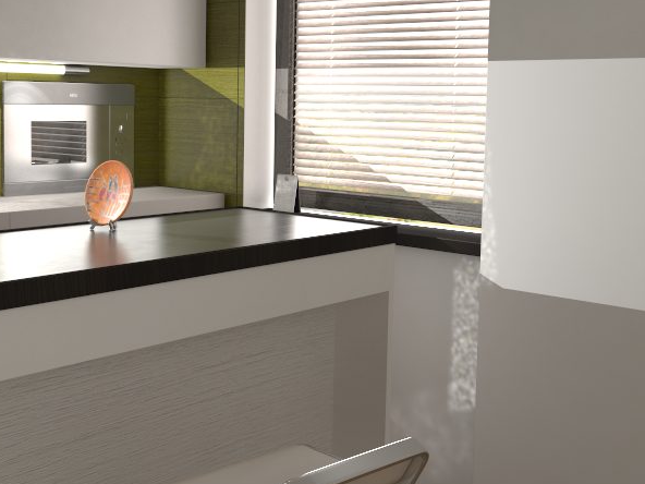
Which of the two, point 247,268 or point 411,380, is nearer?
point 247,268

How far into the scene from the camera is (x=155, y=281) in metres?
2.19

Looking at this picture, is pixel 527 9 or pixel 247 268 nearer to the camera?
pixel 247 268

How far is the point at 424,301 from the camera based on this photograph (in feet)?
11.9

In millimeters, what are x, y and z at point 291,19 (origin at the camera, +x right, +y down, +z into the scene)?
(-134, -960, 4114)

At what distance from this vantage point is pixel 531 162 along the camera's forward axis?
10.3ft

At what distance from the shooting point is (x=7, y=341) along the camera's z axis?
1917 millimetres

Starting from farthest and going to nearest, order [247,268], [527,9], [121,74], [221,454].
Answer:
1. [121,74]
2. [527,9]
3. [221,454]
4. [247,268]

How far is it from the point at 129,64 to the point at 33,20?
540 mm

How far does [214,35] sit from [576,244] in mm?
1926

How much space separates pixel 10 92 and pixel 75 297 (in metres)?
2.10

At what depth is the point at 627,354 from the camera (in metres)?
3.01

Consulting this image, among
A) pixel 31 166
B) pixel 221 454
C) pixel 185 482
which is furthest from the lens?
pixel 31 166

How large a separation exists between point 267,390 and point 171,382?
0.38 meters

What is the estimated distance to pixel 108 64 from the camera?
13.3ft

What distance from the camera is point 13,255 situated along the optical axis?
7.33 ft

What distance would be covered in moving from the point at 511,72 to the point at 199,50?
1.57 m

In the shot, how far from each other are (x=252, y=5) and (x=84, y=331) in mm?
2359

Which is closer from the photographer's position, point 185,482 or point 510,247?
point 185,482

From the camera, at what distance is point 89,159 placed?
13.8ft

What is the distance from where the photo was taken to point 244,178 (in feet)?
13.7

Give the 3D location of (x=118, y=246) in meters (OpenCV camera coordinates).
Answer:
(-0.51, 0.01, 2.39)

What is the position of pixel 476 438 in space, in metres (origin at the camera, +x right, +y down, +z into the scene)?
(0.53, 0.68, 3.40)
